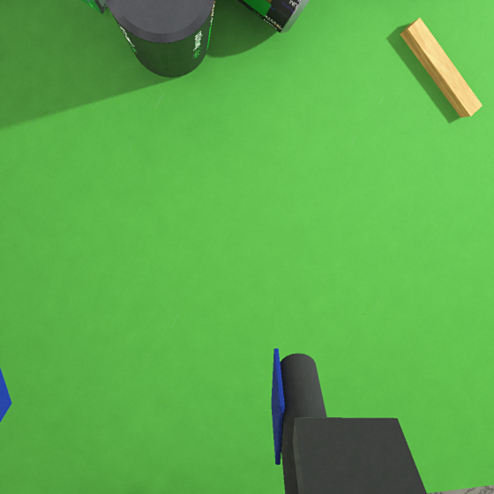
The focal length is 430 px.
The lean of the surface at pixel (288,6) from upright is 40 deg.
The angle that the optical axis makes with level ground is 76 deg.
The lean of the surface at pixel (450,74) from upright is 90 deg.
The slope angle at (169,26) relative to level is 0 deg.
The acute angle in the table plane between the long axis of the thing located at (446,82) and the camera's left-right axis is 47 deg.
